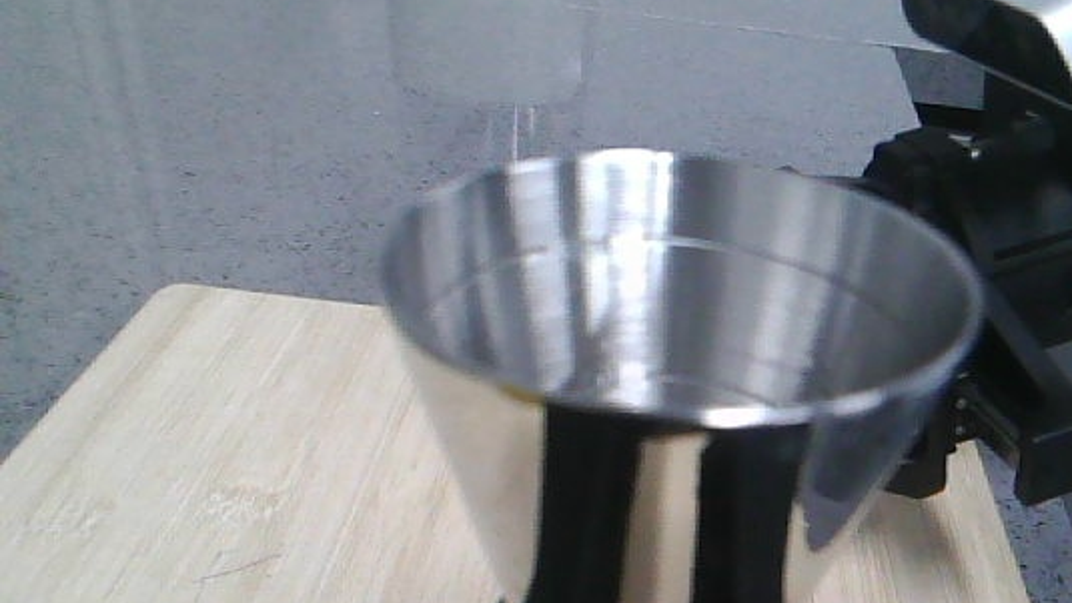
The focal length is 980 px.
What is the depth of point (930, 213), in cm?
26.4
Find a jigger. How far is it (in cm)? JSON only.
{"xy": [678, 357], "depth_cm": 10.4}
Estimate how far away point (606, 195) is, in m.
0.100
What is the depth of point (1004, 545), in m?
0.280
